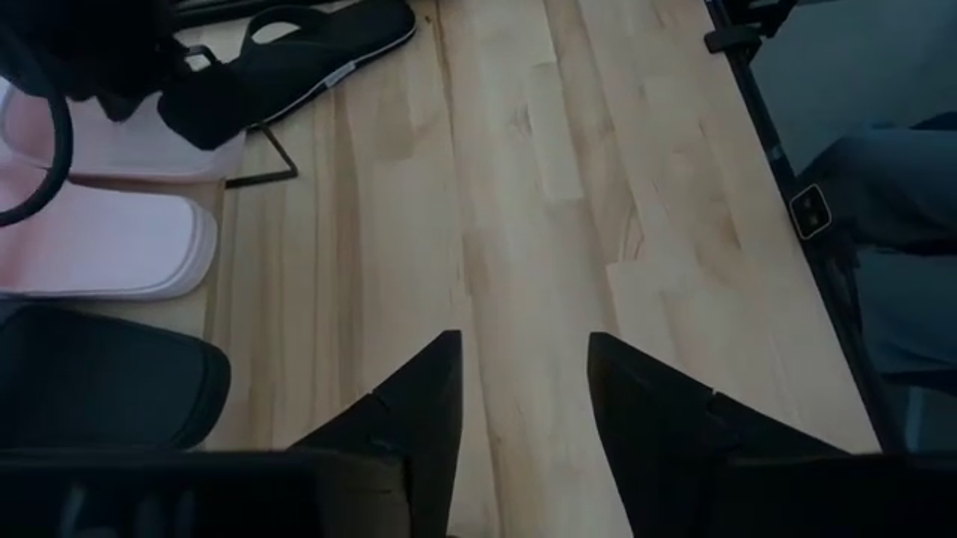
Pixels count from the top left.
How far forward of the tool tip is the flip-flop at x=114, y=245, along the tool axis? 26.8 cm
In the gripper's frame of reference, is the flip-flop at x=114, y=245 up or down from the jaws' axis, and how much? 5.4 cm down
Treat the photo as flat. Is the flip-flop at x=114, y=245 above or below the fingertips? above
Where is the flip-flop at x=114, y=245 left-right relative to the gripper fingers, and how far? 30.4 cm left
